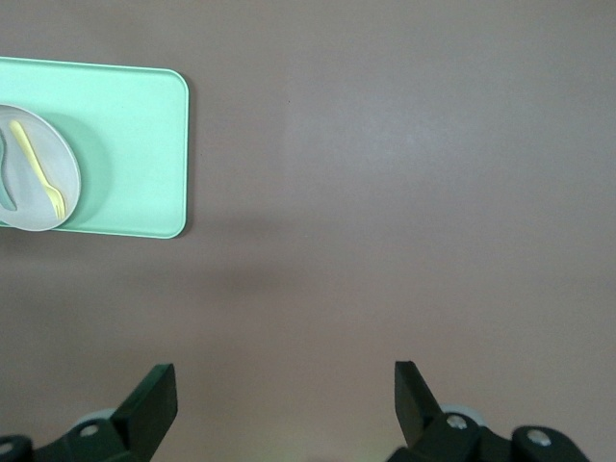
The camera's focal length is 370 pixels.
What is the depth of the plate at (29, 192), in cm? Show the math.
Real span ≈ 17.9 cm
Edge pixels: (40, 117), (40, 230)
Span in pixels = 230 - 117 = 113 px
Distance from the camera = focal length * real span / span in pixels = 370 * 17.9 / 113 = 58.6 cm
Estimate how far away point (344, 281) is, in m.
0.63
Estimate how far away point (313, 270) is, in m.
0.62
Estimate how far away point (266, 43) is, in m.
0.57
